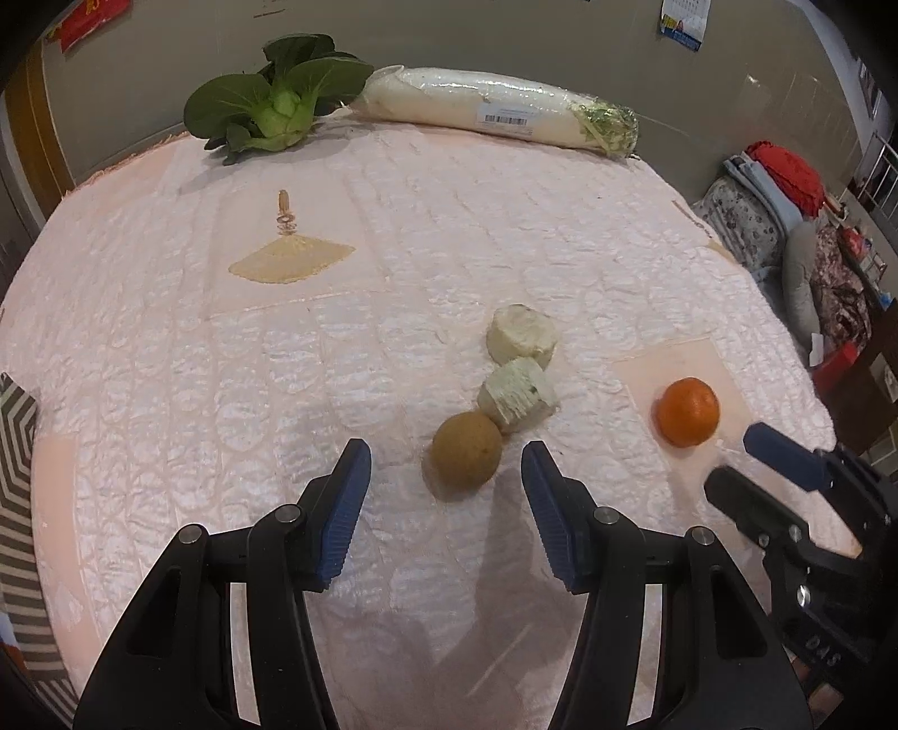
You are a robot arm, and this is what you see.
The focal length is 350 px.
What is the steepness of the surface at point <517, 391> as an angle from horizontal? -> ~23 deg
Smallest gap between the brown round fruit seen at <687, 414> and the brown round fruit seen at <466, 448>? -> ~8.8 cm
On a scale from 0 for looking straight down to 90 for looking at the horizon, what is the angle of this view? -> ~31 deg
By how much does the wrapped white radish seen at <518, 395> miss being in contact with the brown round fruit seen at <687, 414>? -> ~6.4 cm
